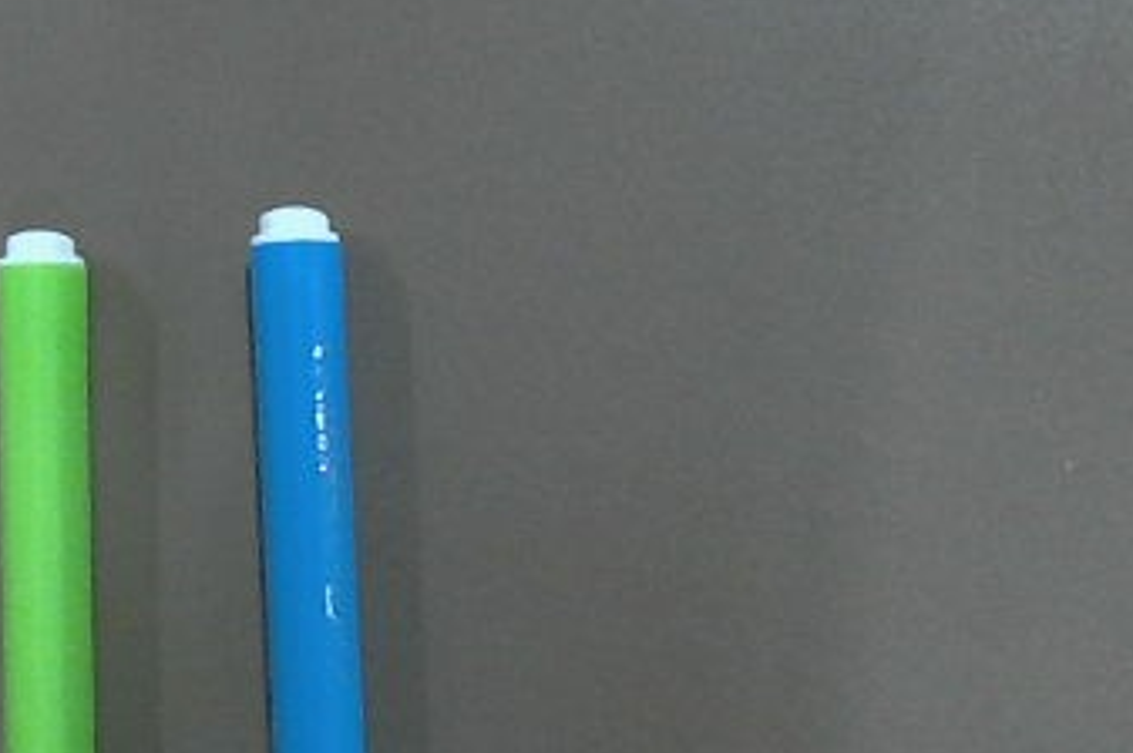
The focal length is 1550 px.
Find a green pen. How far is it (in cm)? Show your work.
Position in the image: (45, 489)
Edge pixels: (6, 627), (93, 625)
Size in pixels = √((93 - 6)² + (627 - 625)²) = 87 px
Actual size ≈ 1.5 cm
Depth = focal length × actual size / size in pixels = 1550 × 1.5 / 87 = 26.7 cm
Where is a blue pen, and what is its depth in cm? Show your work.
Position in the image: (300, 314)
Edge pixels: (265, 615), (356, 611)
Size in pixels = √((356 - 265)² + (615 - 611)²) = 91 px
Actual size ≈ 1.5 cm
Depth = focal length × actual size / size in pixels = 1550 × 1.5 / 91 = 25.5 cm
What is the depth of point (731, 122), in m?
0.263
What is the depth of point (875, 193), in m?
0.259
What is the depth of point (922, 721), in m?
0.252
